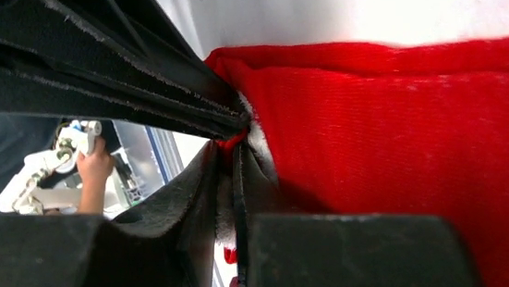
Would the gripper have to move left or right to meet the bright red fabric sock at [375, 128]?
right

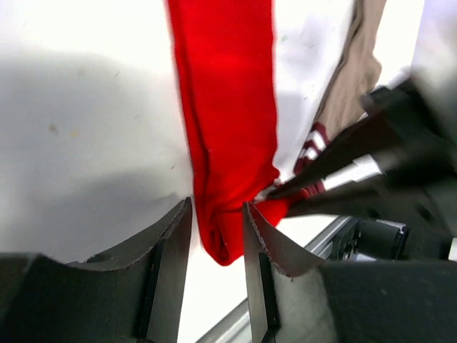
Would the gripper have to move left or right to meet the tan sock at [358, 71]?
right

